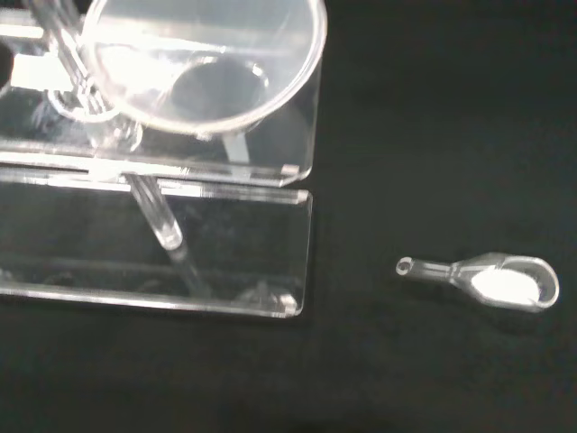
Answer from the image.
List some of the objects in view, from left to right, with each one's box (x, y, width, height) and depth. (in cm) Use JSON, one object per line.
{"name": "clear acrylic rack", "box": [0, 0, 326, 318], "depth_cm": 23.1}
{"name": "clear plastic cup", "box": [82, 0, 245, 135], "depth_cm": 24.2}
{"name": "clear glass flask", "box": [396, 253, 163, 59], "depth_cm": 37.3}

